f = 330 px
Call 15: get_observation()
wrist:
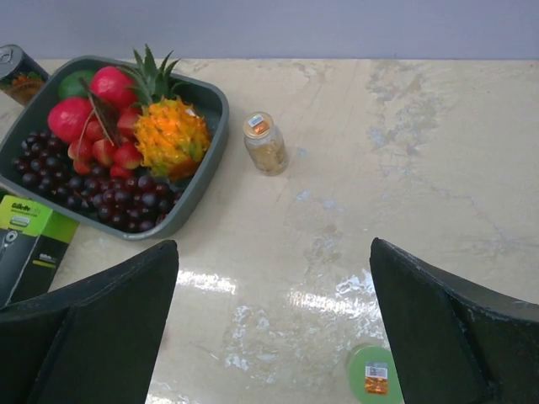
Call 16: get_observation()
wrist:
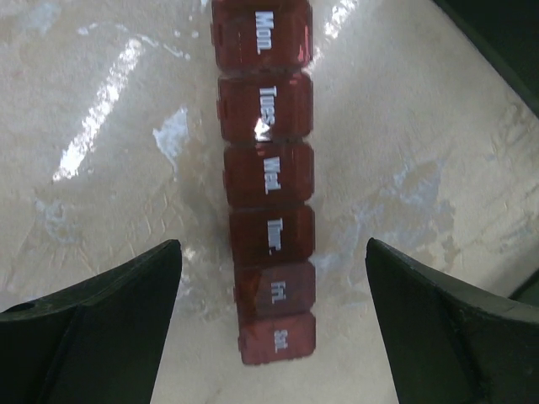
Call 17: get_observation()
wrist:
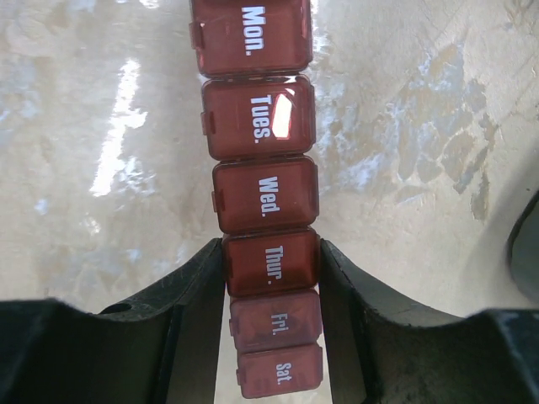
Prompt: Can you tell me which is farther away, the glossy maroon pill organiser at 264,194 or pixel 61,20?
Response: pixel 61,20

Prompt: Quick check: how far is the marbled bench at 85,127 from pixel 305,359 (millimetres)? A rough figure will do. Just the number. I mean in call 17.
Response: 160

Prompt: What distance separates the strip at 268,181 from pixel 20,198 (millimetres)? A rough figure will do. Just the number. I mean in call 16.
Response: 115

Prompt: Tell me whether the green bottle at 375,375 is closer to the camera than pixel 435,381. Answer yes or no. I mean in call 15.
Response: no

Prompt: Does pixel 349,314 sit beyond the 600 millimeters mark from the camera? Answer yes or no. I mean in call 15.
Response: no

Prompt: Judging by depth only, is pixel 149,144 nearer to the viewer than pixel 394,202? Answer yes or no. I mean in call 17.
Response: yes

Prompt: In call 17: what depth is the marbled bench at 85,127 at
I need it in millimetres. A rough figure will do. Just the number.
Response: 171

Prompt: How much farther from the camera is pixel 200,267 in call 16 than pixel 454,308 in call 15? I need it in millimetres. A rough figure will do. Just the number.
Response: 95

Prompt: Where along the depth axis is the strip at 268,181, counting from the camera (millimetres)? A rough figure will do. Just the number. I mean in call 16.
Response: 144

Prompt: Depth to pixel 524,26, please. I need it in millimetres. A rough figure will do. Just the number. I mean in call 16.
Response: 137

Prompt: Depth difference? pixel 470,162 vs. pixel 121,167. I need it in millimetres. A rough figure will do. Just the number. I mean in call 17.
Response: 33

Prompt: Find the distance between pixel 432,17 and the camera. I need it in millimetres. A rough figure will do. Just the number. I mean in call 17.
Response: 185

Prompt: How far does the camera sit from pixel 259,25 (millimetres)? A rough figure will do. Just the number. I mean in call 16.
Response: 128

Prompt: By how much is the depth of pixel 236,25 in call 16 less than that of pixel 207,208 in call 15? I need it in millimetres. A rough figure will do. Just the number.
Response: 358

